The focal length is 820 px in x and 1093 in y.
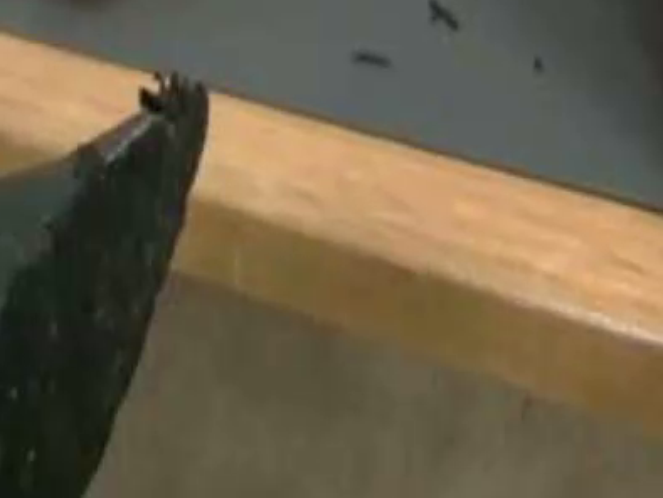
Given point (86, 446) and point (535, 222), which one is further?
point (535, 222)

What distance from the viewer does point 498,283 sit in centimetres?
19.1

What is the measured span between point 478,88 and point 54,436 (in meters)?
0.159

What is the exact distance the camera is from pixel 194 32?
9.61 inches

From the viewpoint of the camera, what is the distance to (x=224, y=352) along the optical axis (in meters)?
1.140

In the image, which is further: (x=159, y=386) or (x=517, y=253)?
(x=159, y=386)

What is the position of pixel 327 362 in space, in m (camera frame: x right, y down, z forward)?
(-0.001, 0.111, 1.128)

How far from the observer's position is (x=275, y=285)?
0.711 feet

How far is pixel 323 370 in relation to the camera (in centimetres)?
112.0

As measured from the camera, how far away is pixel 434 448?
104.8cm

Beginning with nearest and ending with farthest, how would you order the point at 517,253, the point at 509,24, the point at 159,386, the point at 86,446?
the point at 86,446
the point at 517,253
the point at 509,24
the point at 159,386

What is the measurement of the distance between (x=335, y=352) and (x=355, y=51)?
915 millimetres

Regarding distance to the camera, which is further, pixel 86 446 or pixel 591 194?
pixel 591 194

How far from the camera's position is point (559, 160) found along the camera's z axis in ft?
0.688

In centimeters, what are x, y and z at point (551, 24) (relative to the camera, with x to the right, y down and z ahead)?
(6.8, -5.2, 24.3)

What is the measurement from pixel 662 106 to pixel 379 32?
0.279ft

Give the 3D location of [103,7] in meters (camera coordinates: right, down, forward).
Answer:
(-0.066, -0.054, 0.252)

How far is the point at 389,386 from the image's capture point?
1.104 meters

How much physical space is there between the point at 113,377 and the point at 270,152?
11.8cm

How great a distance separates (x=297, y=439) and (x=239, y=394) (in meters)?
0.093

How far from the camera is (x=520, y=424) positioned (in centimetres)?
106.5

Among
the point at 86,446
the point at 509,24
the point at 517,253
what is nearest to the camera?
the point at 86,446

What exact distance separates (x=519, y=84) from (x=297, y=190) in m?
0.069
